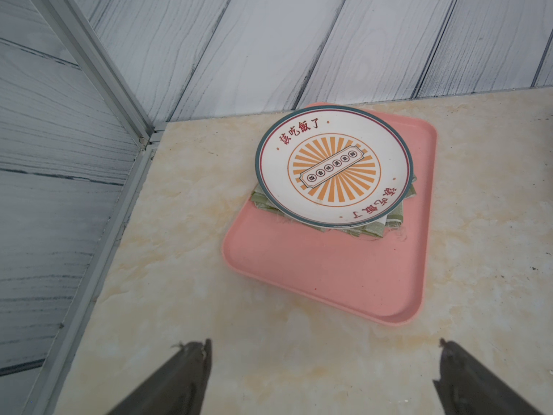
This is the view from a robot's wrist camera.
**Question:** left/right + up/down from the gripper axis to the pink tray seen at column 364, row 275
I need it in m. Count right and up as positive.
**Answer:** 0.054, -0.086

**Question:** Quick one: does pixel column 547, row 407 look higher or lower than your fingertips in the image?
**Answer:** lower

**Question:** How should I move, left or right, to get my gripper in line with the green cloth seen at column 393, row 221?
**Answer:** right

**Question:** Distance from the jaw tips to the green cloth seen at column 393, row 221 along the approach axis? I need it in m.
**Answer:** 0.184

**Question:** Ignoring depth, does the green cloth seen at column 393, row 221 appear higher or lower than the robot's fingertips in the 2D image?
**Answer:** higher

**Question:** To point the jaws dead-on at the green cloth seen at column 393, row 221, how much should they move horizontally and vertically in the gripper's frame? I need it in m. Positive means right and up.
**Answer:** 0.094, -0.051

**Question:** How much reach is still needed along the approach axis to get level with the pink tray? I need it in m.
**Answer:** 0.138

